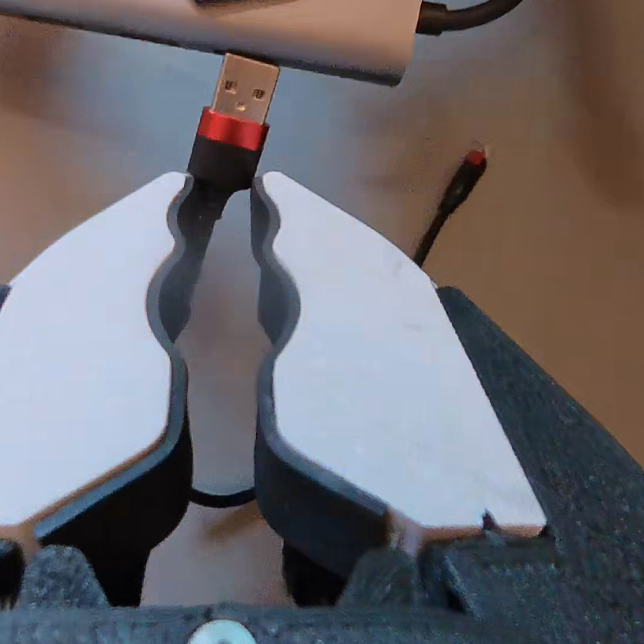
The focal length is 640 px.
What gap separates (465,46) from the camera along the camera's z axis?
251mm

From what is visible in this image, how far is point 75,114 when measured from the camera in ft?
0.571

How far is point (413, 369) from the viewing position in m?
0.086

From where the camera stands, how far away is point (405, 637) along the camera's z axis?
0.189ft

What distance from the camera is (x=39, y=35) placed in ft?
0.549

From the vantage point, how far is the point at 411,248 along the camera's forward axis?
0.780 feet

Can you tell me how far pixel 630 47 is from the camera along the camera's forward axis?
0.299m

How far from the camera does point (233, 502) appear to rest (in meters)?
0.201
